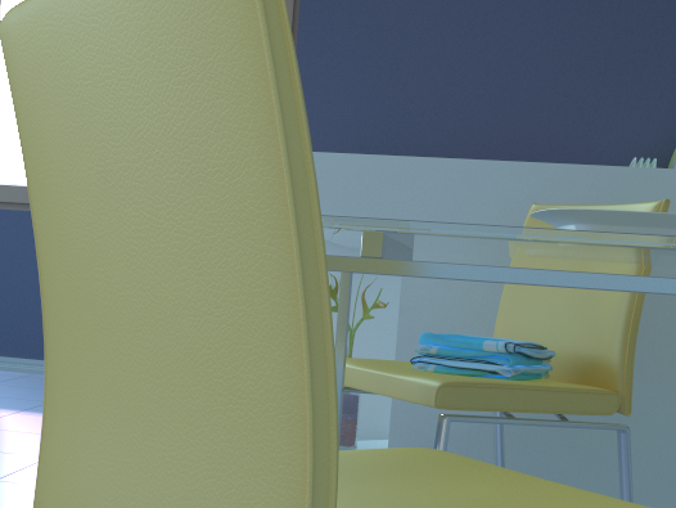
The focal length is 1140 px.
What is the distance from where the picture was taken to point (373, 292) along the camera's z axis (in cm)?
290

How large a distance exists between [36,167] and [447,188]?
182 cm

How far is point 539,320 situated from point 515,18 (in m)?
2.76

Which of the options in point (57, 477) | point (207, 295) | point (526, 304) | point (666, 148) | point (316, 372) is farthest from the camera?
point (666, 148)

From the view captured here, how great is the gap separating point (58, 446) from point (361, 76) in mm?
4097

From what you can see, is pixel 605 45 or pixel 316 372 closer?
pixel 316 372

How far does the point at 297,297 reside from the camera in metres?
0.55

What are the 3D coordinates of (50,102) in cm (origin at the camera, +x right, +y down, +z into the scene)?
(-18, -9, 71)

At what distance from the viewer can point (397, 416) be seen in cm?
253

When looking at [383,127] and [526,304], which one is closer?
[526,304]

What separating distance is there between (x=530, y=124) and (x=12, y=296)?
90.8 inches

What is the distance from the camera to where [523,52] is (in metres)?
4.70

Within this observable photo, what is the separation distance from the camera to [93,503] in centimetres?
70

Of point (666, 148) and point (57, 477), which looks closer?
point (57, 477)

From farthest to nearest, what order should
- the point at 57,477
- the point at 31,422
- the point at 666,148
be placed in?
the point at 666,148 → the point at 31,422 → the point at 57,477

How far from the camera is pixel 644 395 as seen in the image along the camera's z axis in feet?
8.12

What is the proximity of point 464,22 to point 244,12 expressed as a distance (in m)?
4.31

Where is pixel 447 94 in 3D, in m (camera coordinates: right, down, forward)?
(0.44, -0.64, 4.73)

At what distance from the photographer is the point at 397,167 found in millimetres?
2541

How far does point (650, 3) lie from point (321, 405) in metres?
4.40

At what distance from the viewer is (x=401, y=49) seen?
4.75m

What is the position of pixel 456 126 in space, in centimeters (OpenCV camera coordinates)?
(47, -51, 472)

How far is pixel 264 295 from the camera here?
1.85ft
